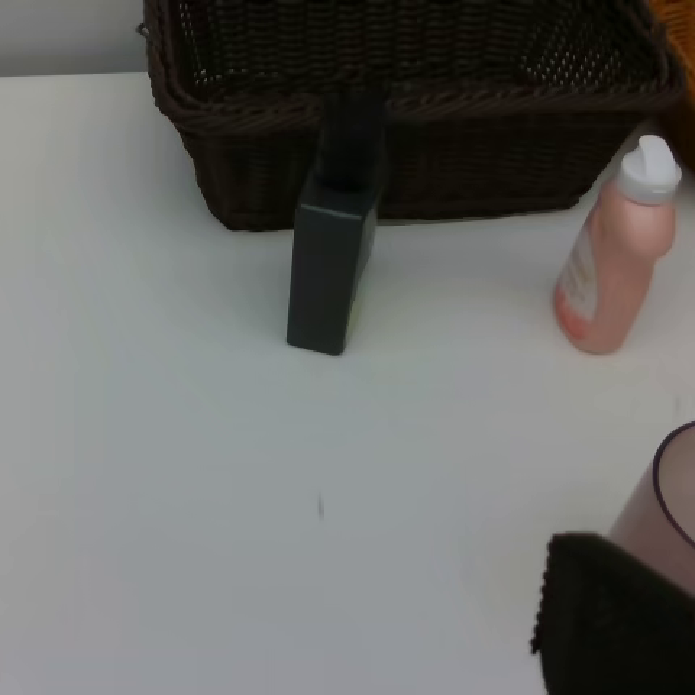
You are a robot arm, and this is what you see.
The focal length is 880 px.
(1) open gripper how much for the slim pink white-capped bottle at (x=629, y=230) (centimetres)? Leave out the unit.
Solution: 4.2
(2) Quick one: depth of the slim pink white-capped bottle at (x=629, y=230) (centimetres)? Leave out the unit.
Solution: 42.5
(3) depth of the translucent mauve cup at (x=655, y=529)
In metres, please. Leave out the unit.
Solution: 0.329
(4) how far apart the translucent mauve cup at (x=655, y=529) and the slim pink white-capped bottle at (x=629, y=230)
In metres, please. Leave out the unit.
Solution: 0.159
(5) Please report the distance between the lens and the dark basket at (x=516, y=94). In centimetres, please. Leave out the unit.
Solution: 47.4
